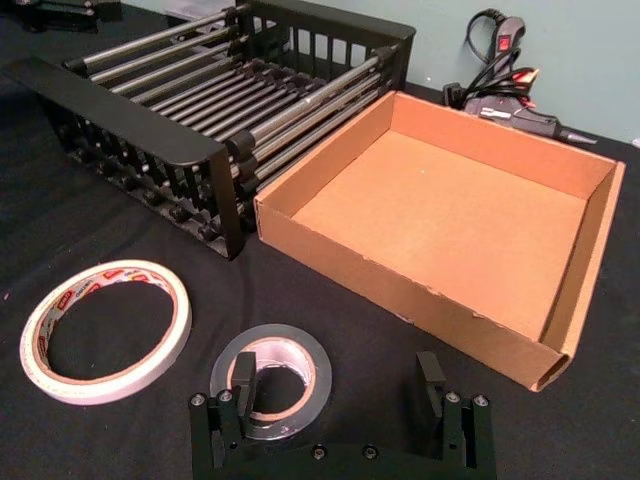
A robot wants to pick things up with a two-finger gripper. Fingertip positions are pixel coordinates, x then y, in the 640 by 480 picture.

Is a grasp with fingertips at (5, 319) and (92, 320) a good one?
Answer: Yes

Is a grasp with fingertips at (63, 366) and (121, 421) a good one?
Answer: No

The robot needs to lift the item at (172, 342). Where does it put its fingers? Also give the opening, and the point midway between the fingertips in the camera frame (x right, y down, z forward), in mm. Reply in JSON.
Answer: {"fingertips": [[9, 390], [73, 351]], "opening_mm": 33, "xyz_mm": [-154, 69, 215]}

